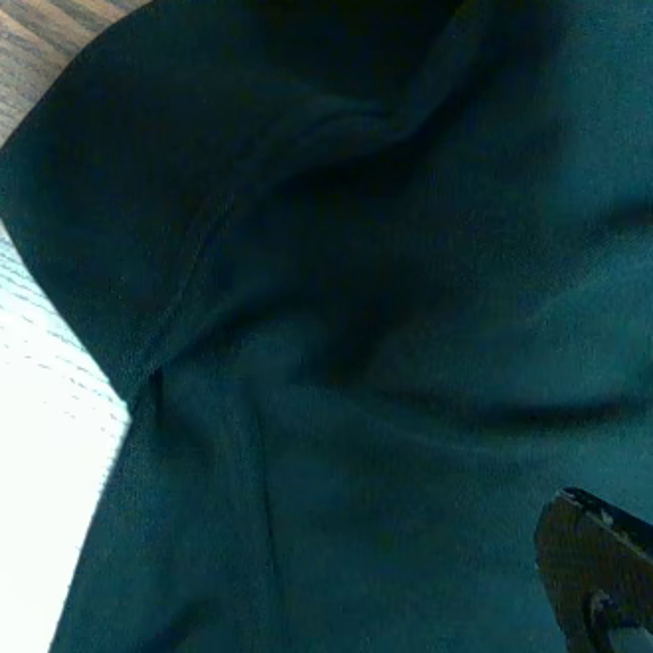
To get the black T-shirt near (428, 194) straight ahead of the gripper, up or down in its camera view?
up
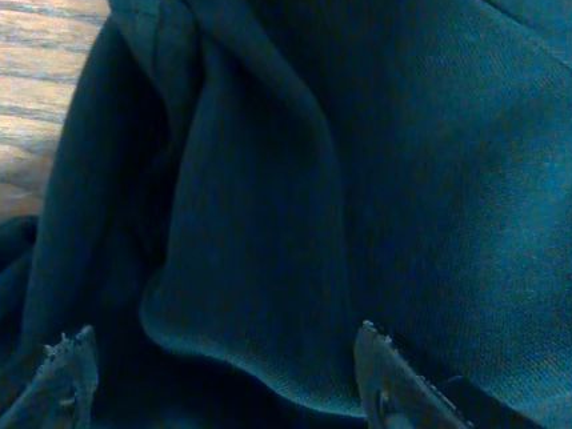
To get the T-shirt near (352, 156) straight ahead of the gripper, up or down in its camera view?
up
